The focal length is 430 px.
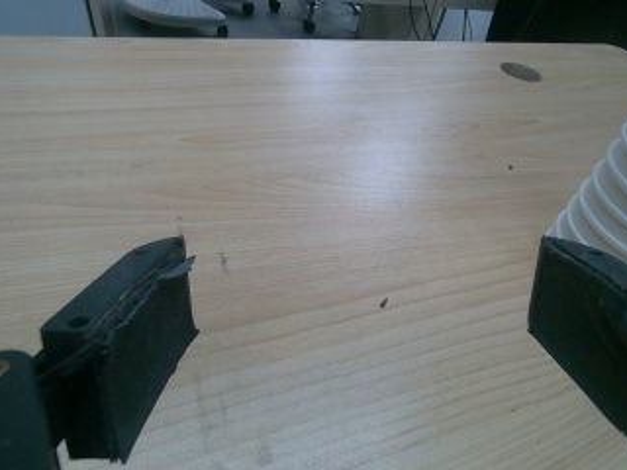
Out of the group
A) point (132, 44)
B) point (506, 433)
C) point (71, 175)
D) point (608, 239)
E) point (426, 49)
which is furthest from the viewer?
point (426, 49)

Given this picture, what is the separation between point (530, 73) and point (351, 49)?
21.1 cm

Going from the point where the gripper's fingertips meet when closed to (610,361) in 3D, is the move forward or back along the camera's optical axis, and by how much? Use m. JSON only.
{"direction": "back", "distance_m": 0.038}

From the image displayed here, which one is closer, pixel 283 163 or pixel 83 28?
pixel 283 163

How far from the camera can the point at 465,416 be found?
18.6cm

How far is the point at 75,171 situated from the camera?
10.53 inches

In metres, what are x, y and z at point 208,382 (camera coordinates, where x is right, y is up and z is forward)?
(-0.045, -0.063, 0.182)

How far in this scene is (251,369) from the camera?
189mm

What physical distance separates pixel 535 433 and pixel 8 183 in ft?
1.019

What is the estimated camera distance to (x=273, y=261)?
23.5cm

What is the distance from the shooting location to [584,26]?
1316 millimetres

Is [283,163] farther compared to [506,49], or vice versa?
[506,49]

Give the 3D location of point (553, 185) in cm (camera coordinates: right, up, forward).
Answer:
(18.6, 3.9, 32.7)

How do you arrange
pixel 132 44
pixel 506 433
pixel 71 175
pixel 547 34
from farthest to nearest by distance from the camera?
pixel 547 34
pixel 132 44
pixel 71 175
pixel 506 433

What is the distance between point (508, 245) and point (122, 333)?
0.255m

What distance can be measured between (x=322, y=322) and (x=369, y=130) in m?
0.193

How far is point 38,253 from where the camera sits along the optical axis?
0.717ft

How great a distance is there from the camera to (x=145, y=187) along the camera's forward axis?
0.265 m

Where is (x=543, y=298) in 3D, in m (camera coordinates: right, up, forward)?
(0.051, -0.014, 0.093)

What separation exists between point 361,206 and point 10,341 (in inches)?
7.85

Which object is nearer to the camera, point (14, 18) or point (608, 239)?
point (608, 239)

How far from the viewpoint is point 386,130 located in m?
0.353

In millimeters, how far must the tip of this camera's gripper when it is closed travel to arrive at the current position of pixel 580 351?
55

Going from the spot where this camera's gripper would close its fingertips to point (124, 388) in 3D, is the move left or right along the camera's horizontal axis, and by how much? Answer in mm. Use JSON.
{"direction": "left", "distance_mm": 41}

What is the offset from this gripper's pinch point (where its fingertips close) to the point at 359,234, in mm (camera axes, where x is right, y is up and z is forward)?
(18, 8, 146)

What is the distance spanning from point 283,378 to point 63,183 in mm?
182

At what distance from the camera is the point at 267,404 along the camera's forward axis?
7.05 inches
